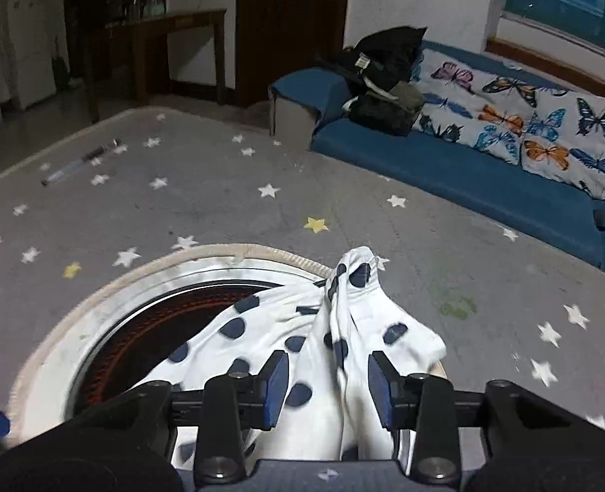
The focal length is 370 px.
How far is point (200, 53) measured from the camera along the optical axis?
2512mm

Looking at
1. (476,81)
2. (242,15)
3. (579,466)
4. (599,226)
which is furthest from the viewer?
(242,15)

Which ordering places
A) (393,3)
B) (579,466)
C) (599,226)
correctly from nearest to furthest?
(579,466) → (599,226) → (393,3)

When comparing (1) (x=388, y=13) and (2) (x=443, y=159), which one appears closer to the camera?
(2) (x=443, y=159)

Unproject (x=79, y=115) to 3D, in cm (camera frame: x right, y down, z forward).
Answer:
(-193.7, -115.0, 267.1)

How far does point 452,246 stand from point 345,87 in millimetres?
1198

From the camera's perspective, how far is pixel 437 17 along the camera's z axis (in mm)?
1553

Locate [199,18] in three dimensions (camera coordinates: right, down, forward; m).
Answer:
(-0.711, -1.535, 2.101)

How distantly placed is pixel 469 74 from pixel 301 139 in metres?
0.842

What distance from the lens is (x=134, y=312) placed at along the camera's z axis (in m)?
0.276

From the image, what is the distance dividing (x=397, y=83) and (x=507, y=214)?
71.2 cm

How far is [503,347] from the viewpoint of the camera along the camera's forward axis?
256mm

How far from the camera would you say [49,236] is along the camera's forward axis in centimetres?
34.8

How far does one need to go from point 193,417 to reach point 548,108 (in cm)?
173.3

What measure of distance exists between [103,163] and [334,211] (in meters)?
0.345

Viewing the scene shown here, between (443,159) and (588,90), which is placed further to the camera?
(588,90)

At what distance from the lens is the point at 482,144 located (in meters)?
1.347

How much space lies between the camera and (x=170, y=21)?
6.322 feet

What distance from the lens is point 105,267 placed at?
1.023 feet

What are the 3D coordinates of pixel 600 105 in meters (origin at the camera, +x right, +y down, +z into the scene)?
(1.258, -0.635, 1.132)

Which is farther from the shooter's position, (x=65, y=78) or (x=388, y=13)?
(x=65, y=78)

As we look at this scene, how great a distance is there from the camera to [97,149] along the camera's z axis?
516mm

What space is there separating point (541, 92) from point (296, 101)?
106.1cm
